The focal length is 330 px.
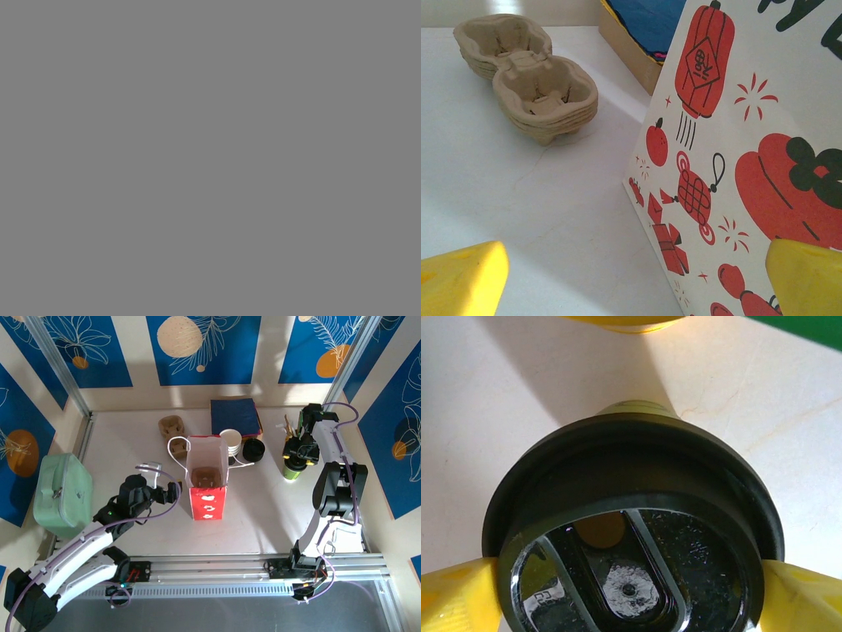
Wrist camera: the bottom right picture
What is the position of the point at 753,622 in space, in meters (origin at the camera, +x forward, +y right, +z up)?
(0.088, 0.032, -0.039)

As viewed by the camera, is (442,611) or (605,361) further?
(605,361)

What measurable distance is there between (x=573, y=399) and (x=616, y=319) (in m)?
0.124

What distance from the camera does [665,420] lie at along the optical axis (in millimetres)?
80

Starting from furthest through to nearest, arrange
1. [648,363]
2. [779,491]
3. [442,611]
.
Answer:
[779,491]
[648,363]
[442,611]

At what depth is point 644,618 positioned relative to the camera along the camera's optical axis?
0.092 metres

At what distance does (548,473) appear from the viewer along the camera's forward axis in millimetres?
84

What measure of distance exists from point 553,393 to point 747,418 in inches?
4.43

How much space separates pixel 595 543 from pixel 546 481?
2.0 centimetres

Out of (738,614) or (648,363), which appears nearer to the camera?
(738,614)

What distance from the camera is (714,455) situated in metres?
0.082

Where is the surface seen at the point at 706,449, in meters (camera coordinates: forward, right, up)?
(0.081, 0.019, 0.006)

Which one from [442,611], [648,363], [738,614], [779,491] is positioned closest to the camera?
[442,611]

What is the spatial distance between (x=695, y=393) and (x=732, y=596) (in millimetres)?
126

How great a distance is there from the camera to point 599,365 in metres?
0.180

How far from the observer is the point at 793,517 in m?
0.213

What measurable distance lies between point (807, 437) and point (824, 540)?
75mm

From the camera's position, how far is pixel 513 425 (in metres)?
0.194

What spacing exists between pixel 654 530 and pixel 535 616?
42 mm

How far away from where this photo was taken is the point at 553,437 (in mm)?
81

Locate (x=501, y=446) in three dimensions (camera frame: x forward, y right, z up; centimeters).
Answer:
(20.0, -8.0, 1.7)

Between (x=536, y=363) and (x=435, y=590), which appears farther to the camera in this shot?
(x=536, y=363)

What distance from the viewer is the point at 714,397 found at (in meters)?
0.185
